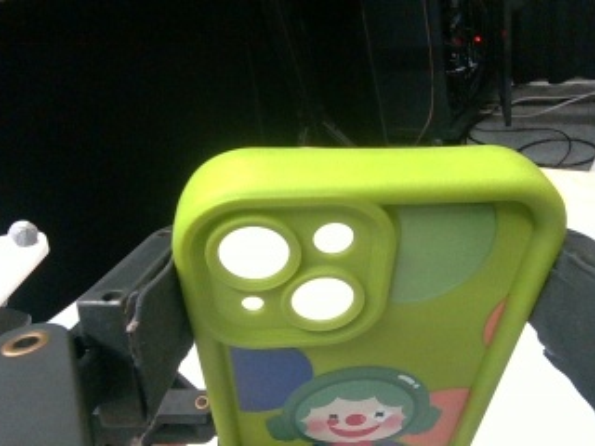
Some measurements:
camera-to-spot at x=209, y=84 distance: 1.31 m
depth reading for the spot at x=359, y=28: 1.30 m
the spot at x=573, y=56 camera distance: 1.78 m
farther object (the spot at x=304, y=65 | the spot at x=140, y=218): the spot at x=304, y=65
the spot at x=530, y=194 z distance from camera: 0.07 m
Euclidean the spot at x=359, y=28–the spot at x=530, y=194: 1.40 m
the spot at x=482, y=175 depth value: 0.07 m
